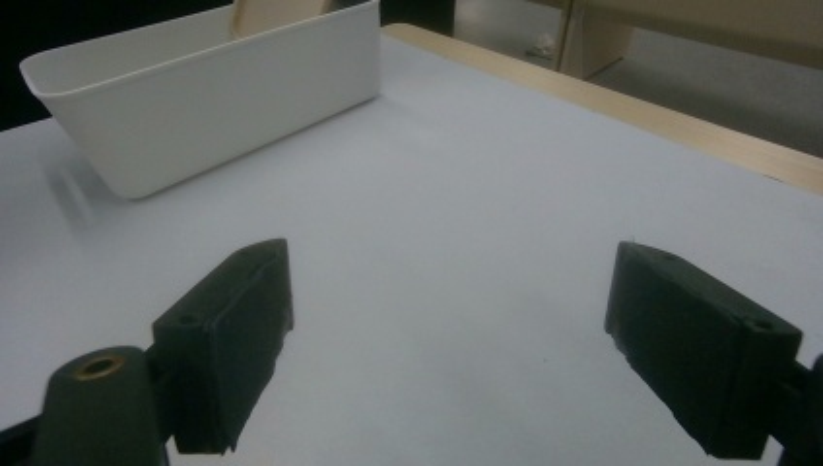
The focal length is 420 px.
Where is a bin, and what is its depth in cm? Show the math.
Position in the image: (208, 88)
Edge pixels: (66, 131), (380, 48)
Size in the image = √((380 − 66)² + (131 − 48)²) = 325 px
Actual size ≈ 26.0 cm
Depth = focal length × actual size ÷ size in the image = 420 × 26.0 ÷ 325 = 33.6 cm
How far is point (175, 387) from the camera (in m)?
0.07
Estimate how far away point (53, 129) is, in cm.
41.3
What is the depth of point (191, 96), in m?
0.31
